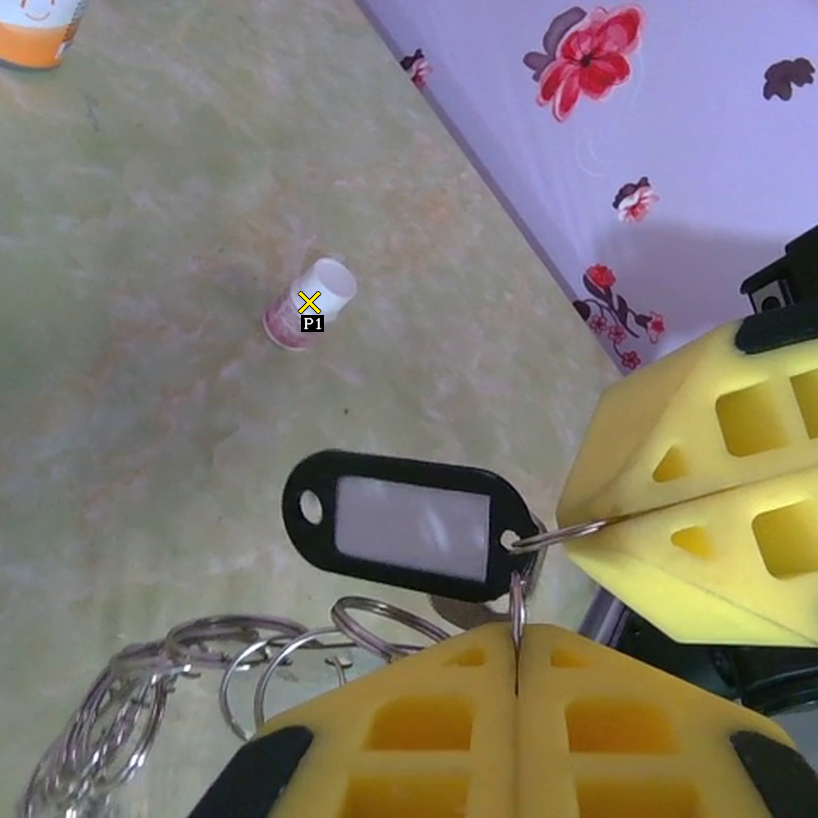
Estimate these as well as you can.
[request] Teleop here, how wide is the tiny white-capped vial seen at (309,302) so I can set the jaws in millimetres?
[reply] 26
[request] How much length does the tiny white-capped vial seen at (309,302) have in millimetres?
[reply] 57
